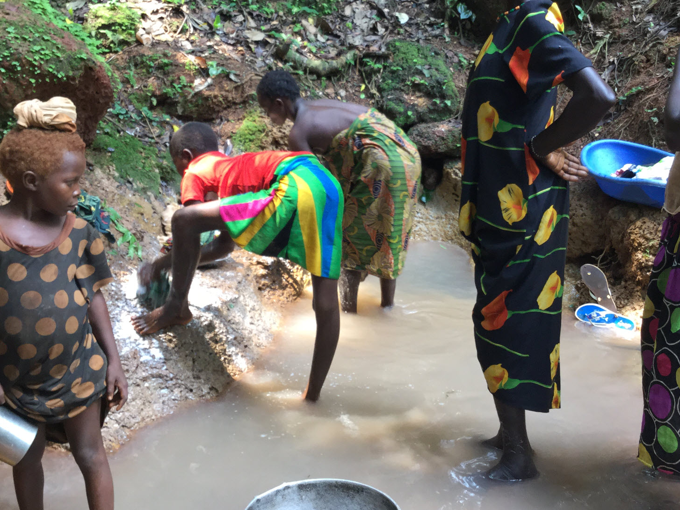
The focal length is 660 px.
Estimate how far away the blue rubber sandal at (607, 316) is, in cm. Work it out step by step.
Edges: (577, 308), (634, 328)
True size ≈ 40.0 cm
Size in pixels = √((634 - 577)² + (328 - 308)²) = 60 px
Depth = focal length · true size / size in pixels = 660 · 40.0 / 60 = 440.0 cm
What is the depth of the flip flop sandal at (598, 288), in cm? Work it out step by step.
Edges: (586, 263), (611, 311)
True size ≈ 37.2 cm
Size in pixels = √((611 - 586)² + (311 - 263)²) = 54 px
Depth = focal length · true size / size in pixels = 660 · 37.2 / 54 = 454.7 cm
